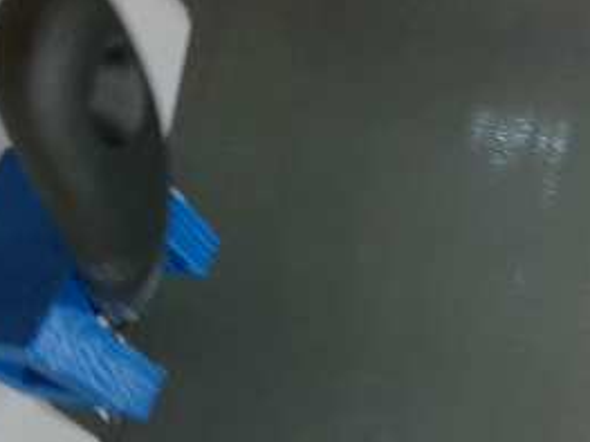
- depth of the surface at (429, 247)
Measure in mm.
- Close to 384 mm.
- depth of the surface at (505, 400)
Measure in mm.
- Close to 363 mm.
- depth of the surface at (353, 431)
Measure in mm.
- Close to 379 mm.
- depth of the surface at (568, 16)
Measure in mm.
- Close to 378 mm.
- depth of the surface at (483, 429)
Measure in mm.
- Close to 364 mm.
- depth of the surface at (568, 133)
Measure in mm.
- Close to 371 mm.
